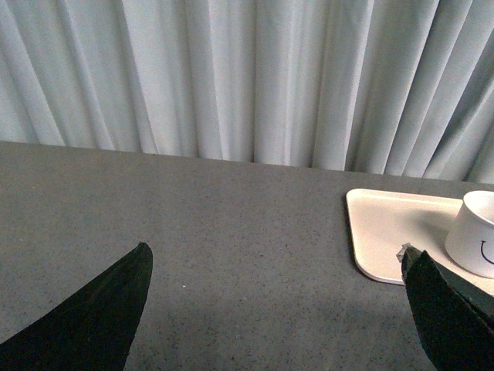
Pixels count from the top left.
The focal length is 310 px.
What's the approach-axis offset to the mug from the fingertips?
Around 24 cm
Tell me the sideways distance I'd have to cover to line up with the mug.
Right 29 cm
